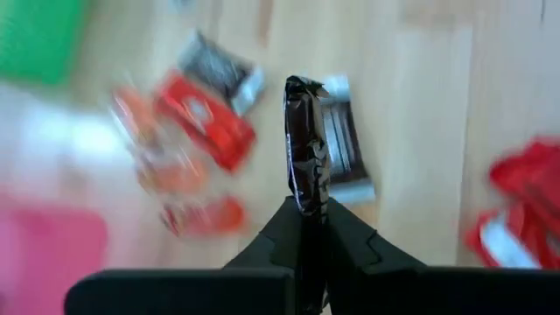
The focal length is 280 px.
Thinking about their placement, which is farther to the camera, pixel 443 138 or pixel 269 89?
pixel 269 89

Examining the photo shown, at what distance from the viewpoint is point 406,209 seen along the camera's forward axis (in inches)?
6.58

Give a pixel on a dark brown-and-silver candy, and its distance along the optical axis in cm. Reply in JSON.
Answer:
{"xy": [304, 143], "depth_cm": 8.1}

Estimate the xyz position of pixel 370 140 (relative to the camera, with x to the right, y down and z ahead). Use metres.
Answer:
(0.055, -0.012, 0.178)

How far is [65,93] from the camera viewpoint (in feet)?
0.82

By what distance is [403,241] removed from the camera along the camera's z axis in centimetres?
16.5

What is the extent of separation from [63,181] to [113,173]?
5.2cm

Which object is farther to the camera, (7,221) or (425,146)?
(7,221)

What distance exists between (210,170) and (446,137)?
0.15 metres

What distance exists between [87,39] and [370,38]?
24.3 cm

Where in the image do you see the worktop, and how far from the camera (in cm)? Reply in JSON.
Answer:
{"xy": [420, 104], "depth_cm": 17.3}

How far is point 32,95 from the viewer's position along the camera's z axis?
260 millimetres

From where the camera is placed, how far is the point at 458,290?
3.5 cm

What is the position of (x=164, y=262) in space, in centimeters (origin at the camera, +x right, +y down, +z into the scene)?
(-8.6, 7.4, 20.4)

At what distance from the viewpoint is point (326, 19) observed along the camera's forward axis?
0.642 feet

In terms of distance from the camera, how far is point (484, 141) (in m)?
0.16

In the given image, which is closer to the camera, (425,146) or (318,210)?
(318,210)

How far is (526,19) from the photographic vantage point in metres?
0.16

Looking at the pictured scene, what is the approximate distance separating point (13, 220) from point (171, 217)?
159 mm
